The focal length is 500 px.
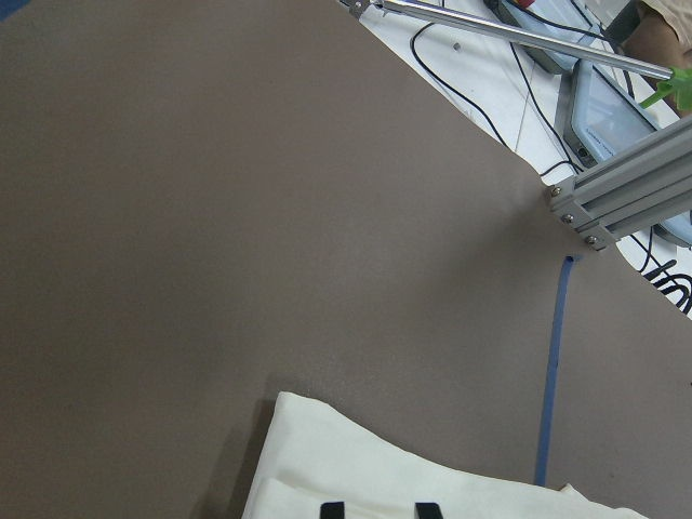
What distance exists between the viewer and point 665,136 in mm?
370

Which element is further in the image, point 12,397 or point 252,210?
point 252,210

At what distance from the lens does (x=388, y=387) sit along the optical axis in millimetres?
284

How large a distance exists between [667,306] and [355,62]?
0.390 metres

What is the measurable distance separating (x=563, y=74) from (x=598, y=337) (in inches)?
22.43

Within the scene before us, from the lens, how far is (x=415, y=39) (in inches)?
24.43

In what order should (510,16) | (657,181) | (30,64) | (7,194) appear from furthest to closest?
(510,16) > (657,181) > (30,64) > (7,194)

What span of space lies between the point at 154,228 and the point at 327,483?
0.149 m

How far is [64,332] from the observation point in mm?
208

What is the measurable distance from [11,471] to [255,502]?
0.094 meters

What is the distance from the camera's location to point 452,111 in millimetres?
417

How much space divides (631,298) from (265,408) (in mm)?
380

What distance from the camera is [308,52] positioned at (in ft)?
1.144

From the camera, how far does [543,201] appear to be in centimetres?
43.8

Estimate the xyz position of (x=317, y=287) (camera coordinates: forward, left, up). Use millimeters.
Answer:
(283, 16, -14)

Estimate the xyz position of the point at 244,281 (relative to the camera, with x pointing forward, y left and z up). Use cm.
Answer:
(26.0, 5.3, -1.0)

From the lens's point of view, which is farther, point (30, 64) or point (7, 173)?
point (30, 64)

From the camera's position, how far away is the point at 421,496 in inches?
10.55

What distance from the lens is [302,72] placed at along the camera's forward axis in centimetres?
33.8

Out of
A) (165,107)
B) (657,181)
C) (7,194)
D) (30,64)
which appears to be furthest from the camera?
(657,181)

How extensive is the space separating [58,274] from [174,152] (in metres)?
0.087

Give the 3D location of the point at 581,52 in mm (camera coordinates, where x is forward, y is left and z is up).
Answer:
(731, -342, 306)

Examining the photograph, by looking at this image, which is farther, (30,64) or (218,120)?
(218,120)
